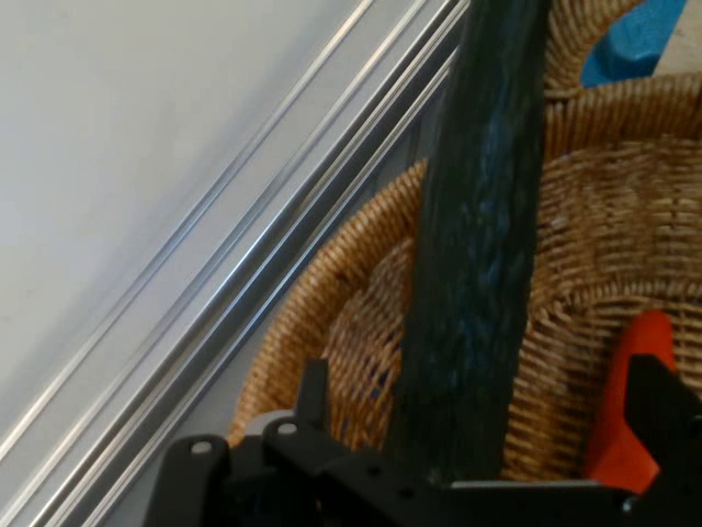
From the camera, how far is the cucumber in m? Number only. 0.189
